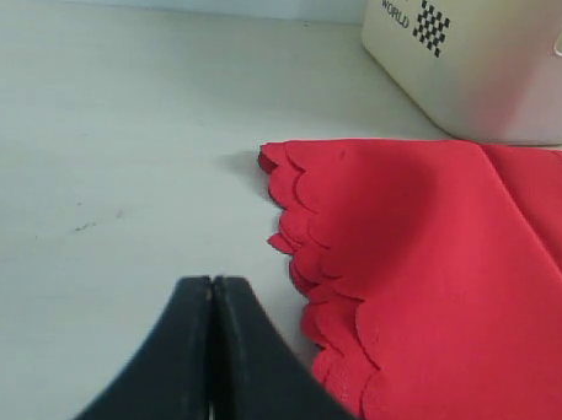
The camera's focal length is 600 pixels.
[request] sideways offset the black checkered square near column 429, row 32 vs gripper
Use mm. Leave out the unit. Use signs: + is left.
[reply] -177
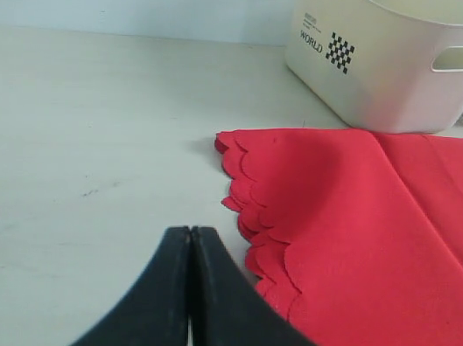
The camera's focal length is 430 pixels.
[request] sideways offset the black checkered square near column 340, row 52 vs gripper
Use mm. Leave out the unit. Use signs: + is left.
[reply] -174
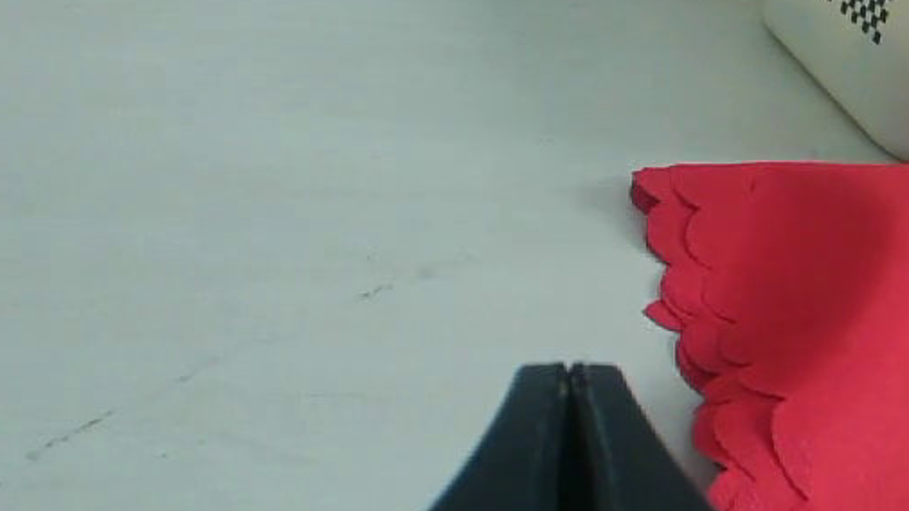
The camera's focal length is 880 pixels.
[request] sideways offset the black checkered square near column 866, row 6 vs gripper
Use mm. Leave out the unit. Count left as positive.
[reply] -171
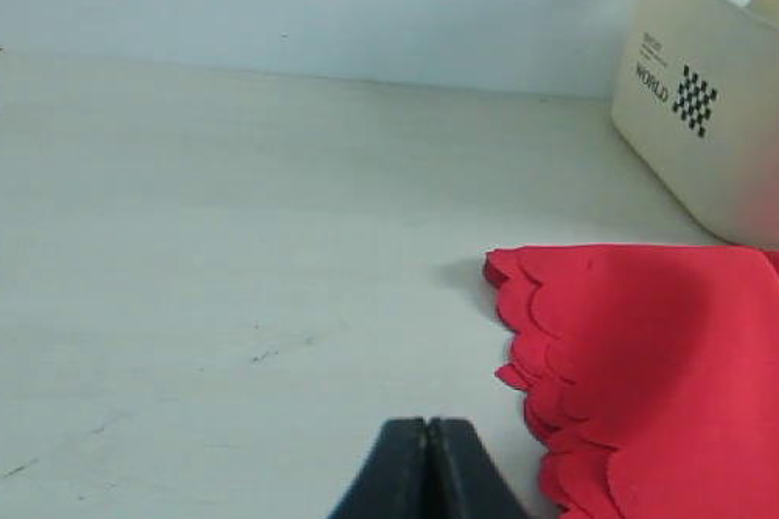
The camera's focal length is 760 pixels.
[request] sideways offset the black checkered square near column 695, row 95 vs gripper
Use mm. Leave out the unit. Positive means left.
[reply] -174
